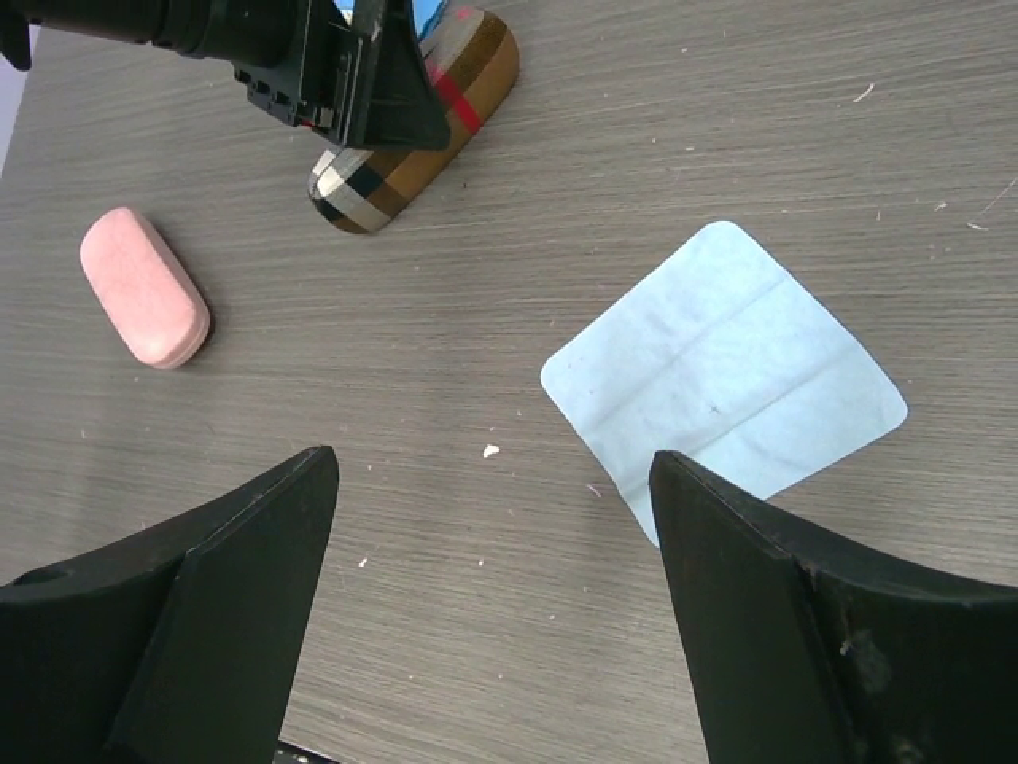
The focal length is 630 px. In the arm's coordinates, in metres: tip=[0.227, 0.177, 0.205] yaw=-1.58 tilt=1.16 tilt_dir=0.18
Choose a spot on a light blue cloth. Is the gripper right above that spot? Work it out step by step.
Light blue cloth: pixel (719, 365)
Going straight down, the gripper lands at: (649, 507)
Gap right in the picture ~ 0.040 m
Gap up in the picture ~ 0.071 m
Picture right, in the arm's axes = (cos(yaw), sin(yaw)) = (cos(-1.58), sin(-1.58)) = (-0.009, -1.000)
Picture up, in the arm's axes = (-sin(yaw), cos(yaw)) = (1.000, -0.009)
Move = gap right * picture right + gap up * picture up = 0.040 * (-0.009, -1.000) + 0.071 * (1.000, -0.009) = (0.071, -0.041) m
New position = tip + move = (0.227, 0.177) + (0.071, -0.041) = (0.298, 0.136) m
Length of the move = sqrt(0.071**2 + (-0.041)**2) = 0.082 m
Lined up (within 0.02 m)? 0.082 >= 0.02, so no
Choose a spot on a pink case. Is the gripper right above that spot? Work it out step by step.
Pink case: pixel (153, 303)
Going straight down, the gripper lands at: (649, 507)
Gap right in the picture ~ -0.340 m
Gap up in the picture ~ 0.152 m
Picture right, in the arm's axes = (cos(yaw), sin(yaw)) = (cos(-1.58), sin(-1.58)) = (-0.009, -1.000)
Picture up, in the arm's axes = (-sin(yaw), cos(yaw)) = (1.000, -0.009)
Move = gap right * picture right + gap up * picture up = -0.340 * (-0.009, -1.000) + 0.152 * (1.000, -0.009) = (0.155, 0.339) m
New position = tip + move = (0.227, 0.177) + (0.155, 0.339) = (0.382, 0.516) m
Length of the move = sqrt(0.155**2 + 0.339**2) = 0.373 m
Lined up (within 0.02 m)? 0.373 >= 0.02, so no
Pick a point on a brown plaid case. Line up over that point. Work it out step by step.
Brown plaid case: pixel (358, 190)
Going straight down, the gripper lands at: (649, 507)
Gap right in the picture ~ -0.153 m
Gap up in the picture ~ 0.191 m
Picture right, in the arm's axes = (cos(yaw), sin(yaw)) = (cos(-1.58), sin(-1.58)) = (-0.009, -1.000)
Picture up, in the arm's axes = (-sin(yaw), cos(yaw)) = (1.000, -0.009)
Move = gap right * picture right + gap up * picture up = -0.153 * (-0.009, -1.000) + 0.191 * (1.000, -0.009) = (0.192, 0.151) m
New position = tip + move = (0.227, 0.177) + (0.192, 0.151) = (0.419, 0.328) m
Length of the move = sqrt(0.192**2 + 0.151**2) = 0.244 m
Lined up to begin with (within 0.02 m)? 0.244 >= 0.02, so no
